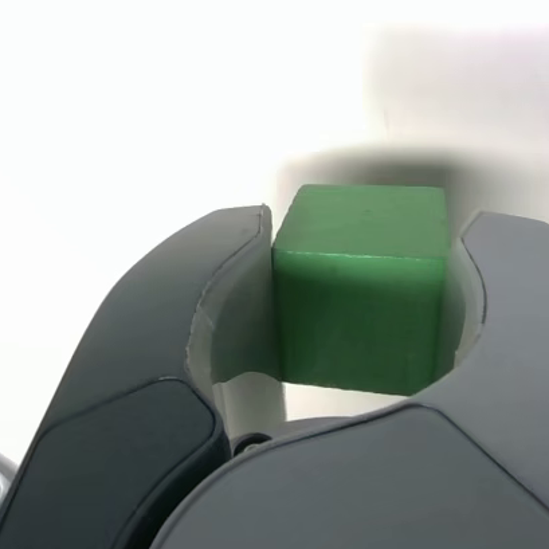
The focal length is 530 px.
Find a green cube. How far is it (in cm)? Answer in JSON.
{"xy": [361, 251], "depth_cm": 11.1}
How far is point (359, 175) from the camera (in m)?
0.219
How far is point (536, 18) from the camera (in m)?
0.182
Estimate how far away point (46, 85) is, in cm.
22.9
